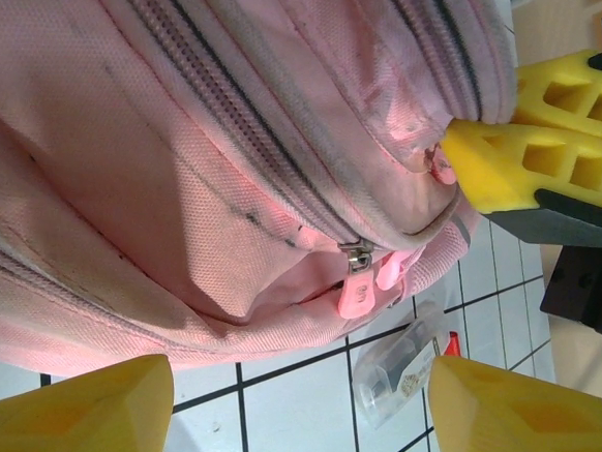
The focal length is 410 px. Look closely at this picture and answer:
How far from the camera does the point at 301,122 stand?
0.294 ft

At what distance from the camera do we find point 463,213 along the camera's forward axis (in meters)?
0.18

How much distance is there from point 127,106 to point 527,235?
0.14m

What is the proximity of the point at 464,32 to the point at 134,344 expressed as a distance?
115 mm

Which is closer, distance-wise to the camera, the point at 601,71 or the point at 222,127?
the point at 222,127

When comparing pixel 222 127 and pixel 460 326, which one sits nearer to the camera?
pixel 222 127

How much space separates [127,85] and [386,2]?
6.3 cm

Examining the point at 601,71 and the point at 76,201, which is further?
the point at 601,71

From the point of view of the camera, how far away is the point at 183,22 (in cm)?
8.6

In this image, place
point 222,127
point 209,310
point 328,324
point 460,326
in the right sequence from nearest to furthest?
point 222,127 < point 209,310 < point 328,324 < point 460,326

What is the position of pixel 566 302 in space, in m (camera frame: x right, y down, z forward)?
(0.106, 0.030, 0.163)

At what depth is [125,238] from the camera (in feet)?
0.33

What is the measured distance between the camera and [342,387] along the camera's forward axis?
11.90 inches

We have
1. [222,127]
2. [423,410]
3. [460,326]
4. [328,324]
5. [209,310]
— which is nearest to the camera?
[222,127]

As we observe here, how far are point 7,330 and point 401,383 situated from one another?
28.7 centimetres

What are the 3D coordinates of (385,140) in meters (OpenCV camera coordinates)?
(0.023, -0.023, 0.112)

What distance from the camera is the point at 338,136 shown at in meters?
0.10

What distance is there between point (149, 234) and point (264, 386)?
18.1cm

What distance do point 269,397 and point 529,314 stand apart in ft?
1.60

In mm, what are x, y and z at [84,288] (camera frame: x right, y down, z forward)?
(-52, 15, 96)

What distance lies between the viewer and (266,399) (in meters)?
0.25

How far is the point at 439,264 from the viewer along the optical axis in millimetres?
184

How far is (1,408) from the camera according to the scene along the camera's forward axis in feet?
0.22
